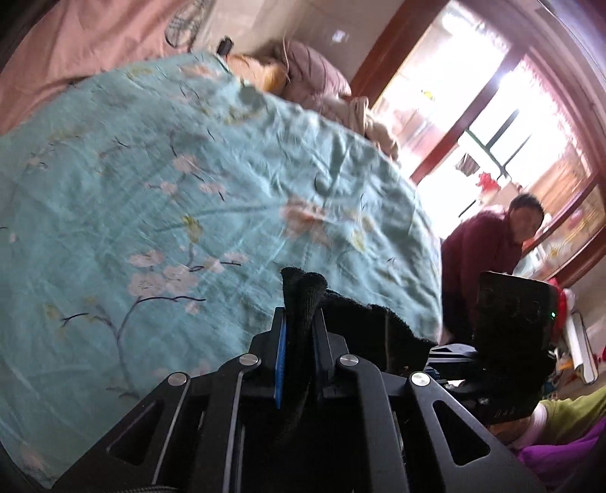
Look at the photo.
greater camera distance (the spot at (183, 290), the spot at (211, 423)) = the spot at (183, 290)
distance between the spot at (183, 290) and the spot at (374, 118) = 59.9 in
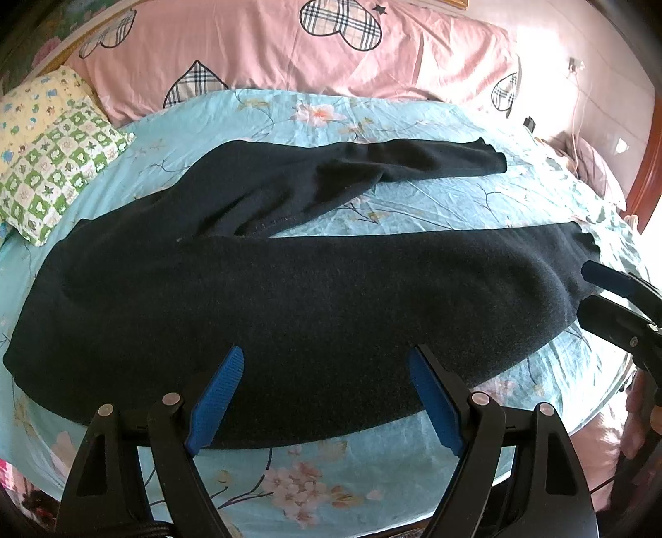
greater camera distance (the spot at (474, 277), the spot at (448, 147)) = the spot at (448, 147)
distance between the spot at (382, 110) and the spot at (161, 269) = 20.7 in
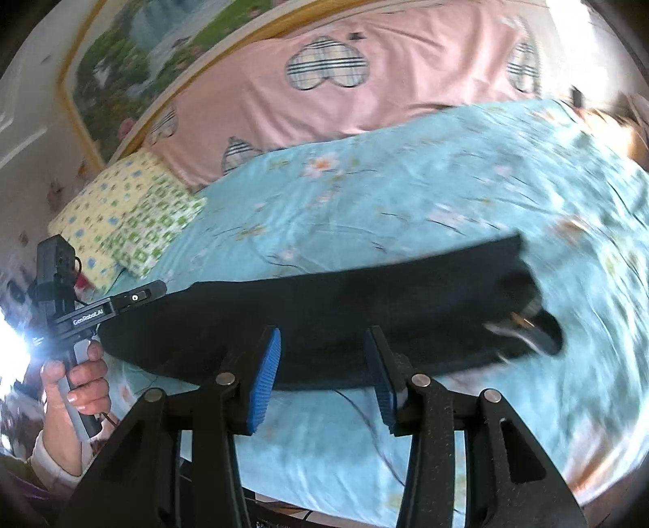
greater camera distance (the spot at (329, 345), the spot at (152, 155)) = the spot at (152, 155)
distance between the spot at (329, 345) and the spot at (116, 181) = 37.2 in
